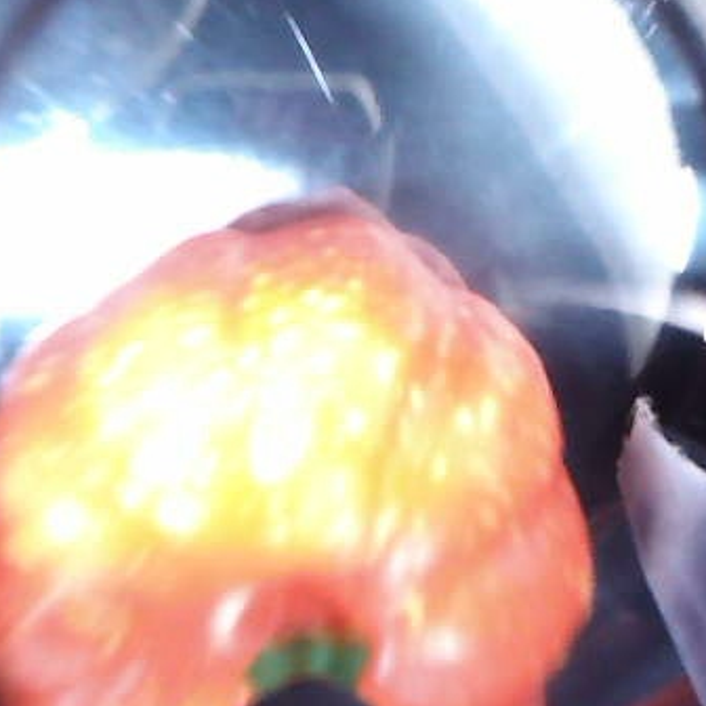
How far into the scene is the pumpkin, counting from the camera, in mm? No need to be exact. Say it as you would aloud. Ninety-seven millimetres
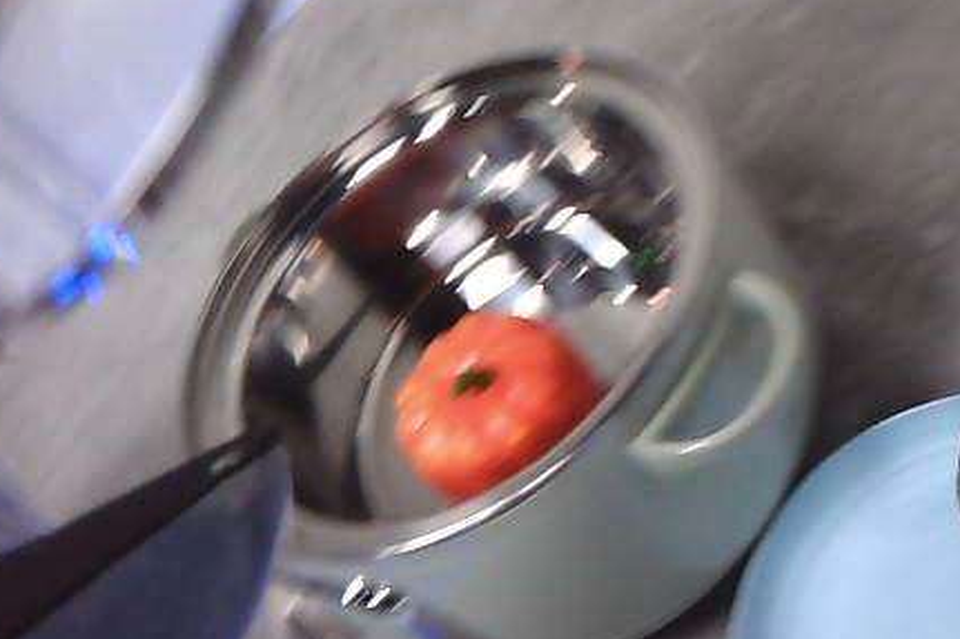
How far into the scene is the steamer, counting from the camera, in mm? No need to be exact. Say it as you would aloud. Three hundred fourteen millimetres
